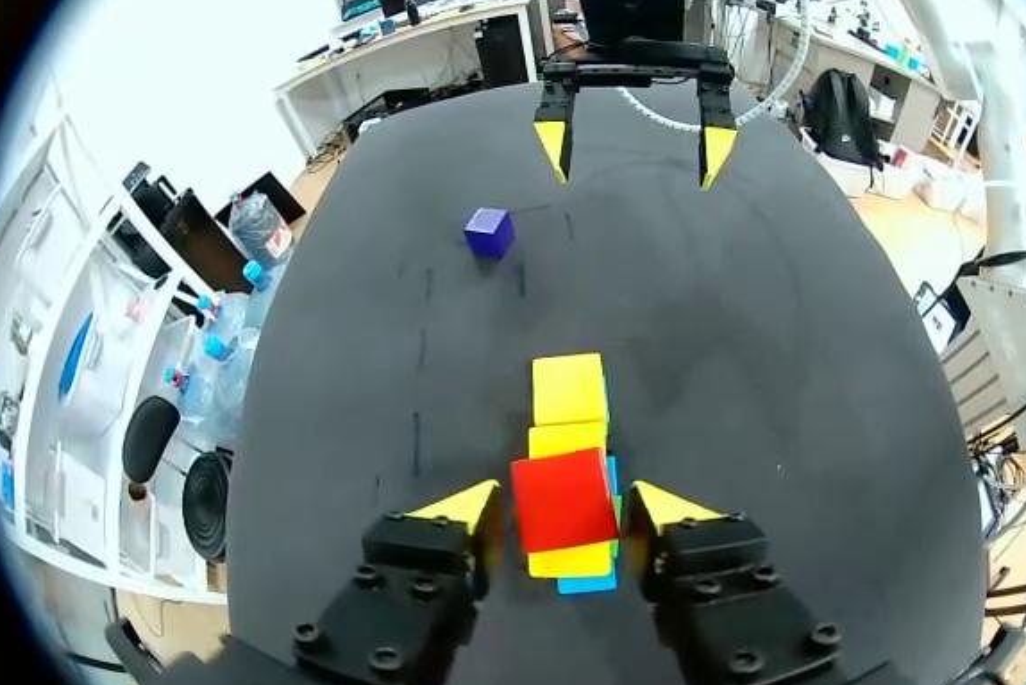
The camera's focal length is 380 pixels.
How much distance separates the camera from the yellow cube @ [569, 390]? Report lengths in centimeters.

15.9 centimeters

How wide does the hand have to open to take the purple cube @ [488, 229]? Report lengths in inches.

1.6 inches

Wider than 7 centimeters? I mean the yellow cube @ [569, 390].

no

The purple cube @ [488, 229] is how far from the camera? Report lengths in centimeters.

30.0 centimeters

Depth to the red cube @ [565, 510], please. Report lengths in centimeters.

10.6 centimeters

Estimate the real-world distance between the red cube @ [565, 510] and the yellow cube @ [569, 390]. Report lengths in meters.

0.061 meters

